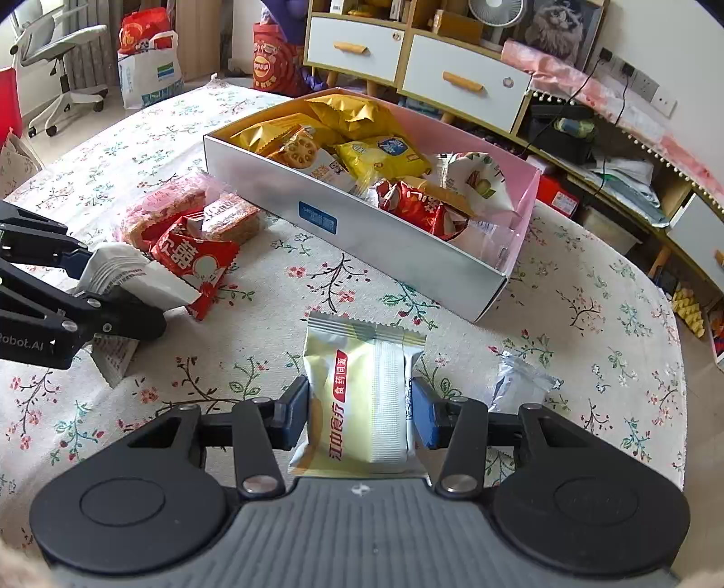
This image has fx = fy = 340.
Prompt: How far back from the lens is the yellow packet near (x=362, y=398)? Answer in centimetres. Return JSON.
Response: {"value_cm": 13.8}

Prompt: what depth is the surface at (x=397, y=393) at
Answer in centimetres. Return JSON.
Response: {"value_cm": 13.9}

Prompt: The surface at (x=632, y=217) to the yellow packet near (x=362, y=398), how far? Answer in centimetres. Return JSON.
Response: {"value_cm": 103.6}

Prompt: Tell me how far into the scene the surface at (x=200, y=67) sits, measured from the camera. Answer in centimetres. Return JSON.
Response: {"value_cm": 139.4}

